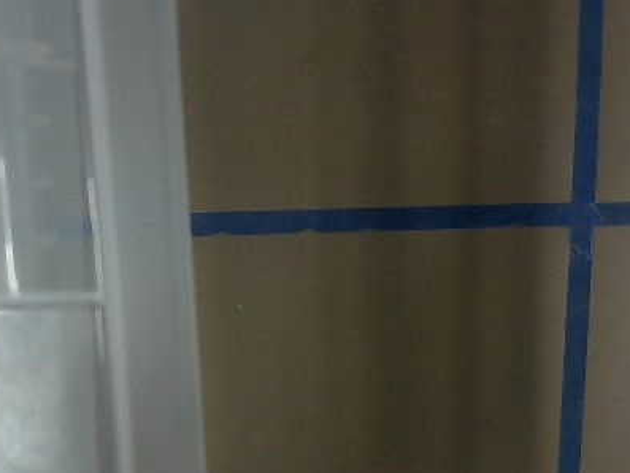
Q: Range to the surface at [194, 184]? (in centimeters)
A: 30.0
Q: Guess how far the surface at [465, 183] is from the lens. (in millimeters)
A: 307
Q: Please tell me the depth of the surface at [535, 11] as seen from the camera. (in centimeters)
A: 29.6
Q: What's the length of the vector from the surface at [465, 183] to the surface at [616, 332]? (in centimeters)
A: 9.4
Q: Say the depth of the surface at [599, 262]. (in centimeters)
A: 31.6
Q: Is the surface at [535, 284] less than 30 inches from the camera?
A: yes
